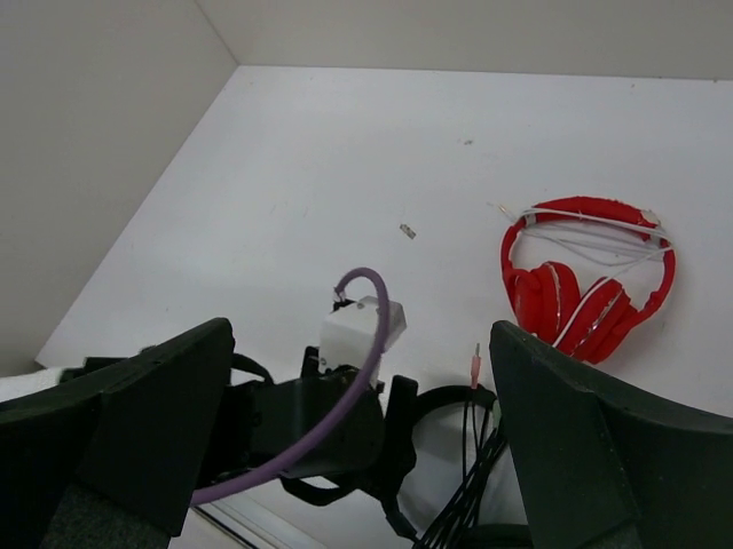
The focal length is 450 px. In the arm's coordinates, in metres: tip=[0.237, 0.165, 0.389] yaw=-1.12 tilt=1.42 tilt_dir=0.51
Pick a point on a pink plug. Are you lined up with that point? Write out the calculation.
Pink plug: pixel (474, 383)
Spot straight below the gripper: (498, 468)
Gap right in the image ≈ -0.009 m
Gap up in the image ≈ 0.075 m
Image right, in the arm's axes = (cos(yaw), sin(yaw)) = (cos(-1.12), sin(-1.12)) = (0.436, -0.900)
Image up, in the arm's axes = (-sin(yaw), cos(yaw)) = (0.900, 0.436)
Move = gap right × image right + gap up × image up = -0.009 × (0.436, -0.900) + 0.075 × (0.900, 0.436) = (0.064, 0.041) m
Target = tip + move = (0.237, 0.165) + (0.064, 0.041) = (0.301, 0.206) m
Length of the move = √(0.064² + 0.041²) = 0.076 m
Lined up (within 0.02 m)? 0.076 ≥ 0.02, so no
